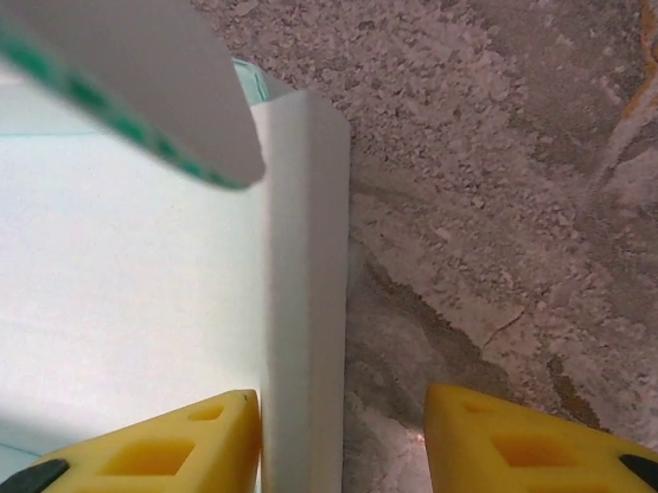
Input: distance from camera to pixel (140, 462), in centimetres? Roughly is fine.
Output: Around 7 cm.
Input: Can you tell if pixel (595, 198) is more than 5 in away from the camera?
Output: Nope.
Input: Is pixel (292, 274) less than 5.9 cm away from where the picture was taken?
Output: Nope.
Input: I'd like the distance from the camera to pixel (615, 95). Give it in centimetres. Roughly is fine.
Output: About 8 cm from the camera.
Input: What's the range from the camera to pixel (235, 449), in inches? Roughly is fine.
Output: Roughly 3 in.
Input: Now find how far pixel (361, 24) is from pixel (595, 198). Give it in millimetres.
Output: Just about 58 mm.
